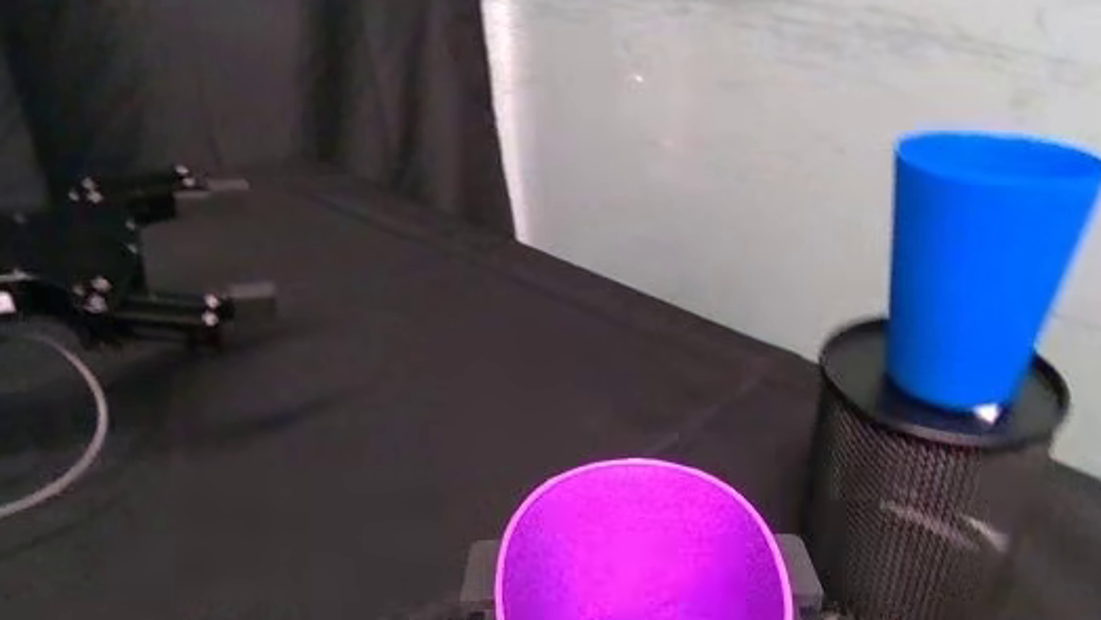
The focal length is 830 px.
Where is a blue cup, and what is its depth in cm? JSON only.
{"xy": [990, 204], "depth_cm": 23.9}
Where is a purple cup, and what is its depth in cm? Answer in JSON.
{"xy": [641, 587], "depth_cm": 17.1}
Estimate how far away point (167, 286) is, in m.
0.59
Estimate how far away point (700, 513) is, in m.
0.16
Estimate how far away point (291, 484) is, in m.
0.39
